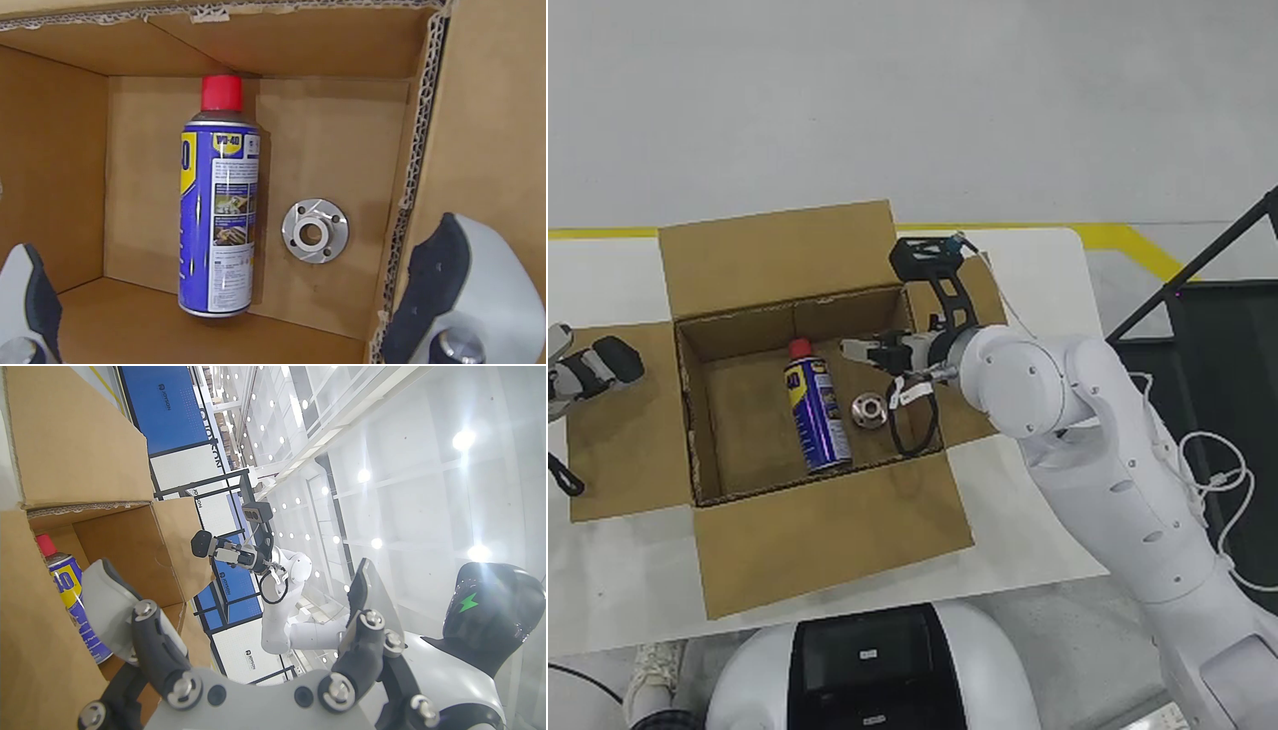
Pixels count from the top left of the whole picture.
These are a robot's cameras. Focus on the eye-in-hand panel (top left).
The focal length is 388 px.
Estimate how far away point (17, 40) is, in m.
0.270
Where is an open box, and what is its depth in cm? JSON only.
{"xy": [32, 202], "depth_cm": 33.4}
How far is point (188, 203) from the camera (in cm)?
31.3
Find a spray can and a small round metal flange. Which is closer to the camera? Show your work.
Spray can: at (221, 214), depth ≈ 30.4 cm
Small round metal flange: at (314, 232), depth ≈ 33.5 cm
Depths: 30.4 < 33.5
Closer: spray can
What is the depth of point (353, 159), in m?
0.317
